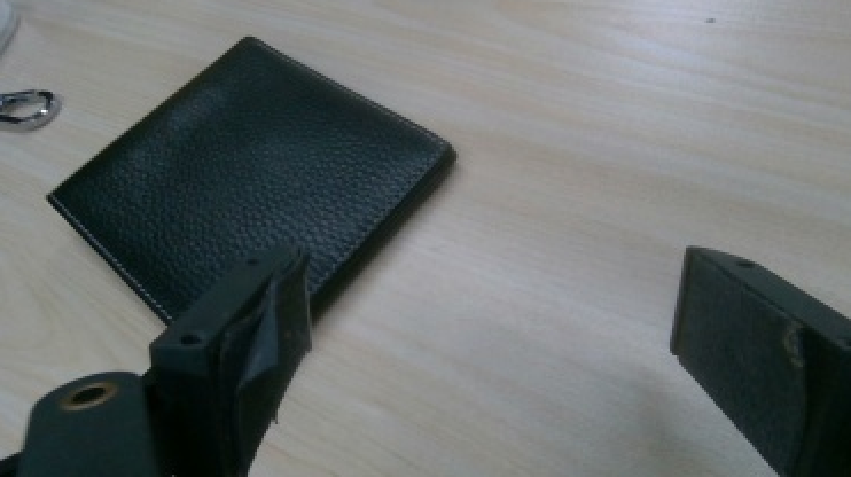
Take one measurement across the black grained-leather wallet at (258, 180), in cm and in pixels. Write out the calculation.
Real span ≈ 9.8 cm
Opposite edges: (141, 294), (351, 92)
Apparent span = √((351 − 141)² + (294 − 92)²) = 291 px
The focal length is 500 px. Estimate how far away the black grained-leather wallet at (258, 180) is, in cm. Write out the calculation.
Depth = focal length × real span ÷ apparent span = 500 × 9.8 ÷ 291 = 16.8 cm
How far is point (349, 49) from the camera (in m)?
0.212
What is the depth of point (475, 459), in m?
0.125
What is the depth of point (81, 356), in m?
0.163
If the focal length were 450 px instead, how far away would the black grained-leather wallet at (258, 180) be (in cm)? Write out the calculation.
Depth = focal length × real span ÷ apparent span = 450 × 9.8 ÷ 291 = 15.2 cm
